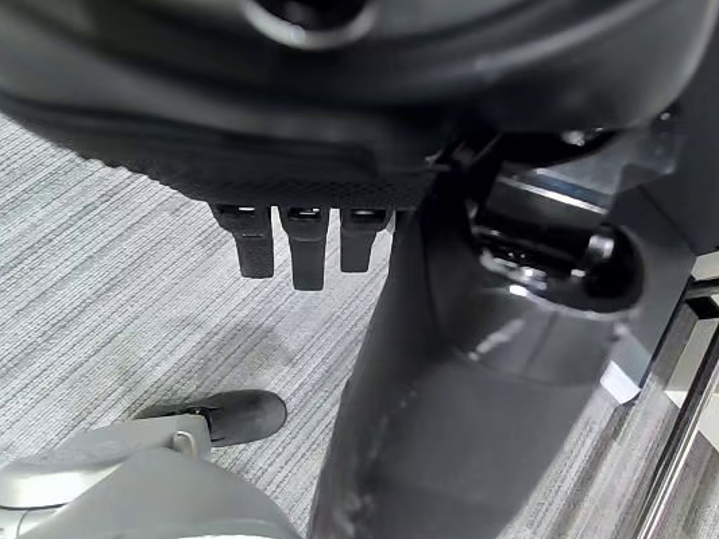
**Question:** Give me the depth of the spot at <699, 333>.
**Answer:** 831 millimeters.

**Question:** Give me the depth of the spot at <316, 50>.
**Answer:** 47 millimeters.

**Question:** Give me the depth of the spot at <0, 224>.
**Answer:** 507 millimeters.

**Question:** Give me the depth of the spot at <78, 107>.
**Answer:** 53 millimeters.

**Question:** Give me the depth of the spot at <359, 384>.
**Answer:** 81 millimeters.

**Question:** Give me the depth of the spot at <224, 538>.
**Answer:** 138 millimeters.

